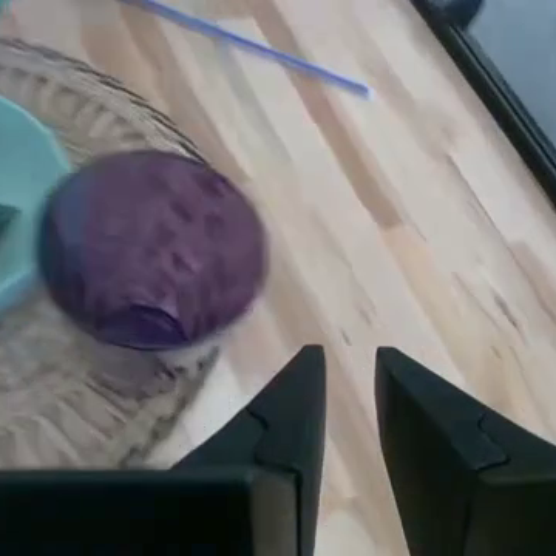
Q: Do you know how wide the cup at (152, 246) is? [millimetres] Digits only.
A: 89
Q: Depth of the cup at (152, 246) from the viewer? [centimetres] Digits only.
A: 20.3
